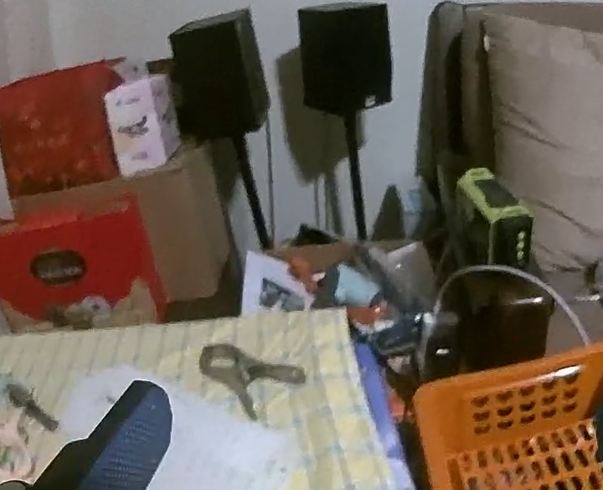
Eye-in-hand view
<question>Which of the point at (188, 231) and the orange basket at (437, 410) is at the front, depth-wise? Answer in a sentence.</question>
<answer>Weighing the point at (188, 231) against the orange basket at (437, 410) for camera distance, the nearer is the orange basket at (437, 410).</answer>
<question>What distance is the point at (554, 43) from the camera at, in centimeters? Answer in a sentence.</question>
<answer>The depth of the point at (554, 43) is 87.9 centimeters.</answer>
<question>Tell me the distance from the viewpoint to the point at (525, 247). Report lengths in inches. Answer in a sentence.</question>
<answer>In this image, the depth of the point at (525, 247) is roughly 23.5 inches.</answer>
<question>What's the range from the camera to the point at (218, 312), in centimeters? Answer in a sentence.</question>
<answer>The depth of the point at (218, 312) is 93.2 centimeters.</answer>
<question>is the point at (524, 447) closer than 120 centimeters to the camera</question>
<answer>yes</answer>
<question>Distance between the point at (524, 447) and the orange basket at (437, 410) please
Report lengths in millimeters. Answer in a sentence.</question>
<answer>The real-world distance between the point at (524, 447) and the orange basket at (437, 410) is approximately 107 millimeters.</answer>
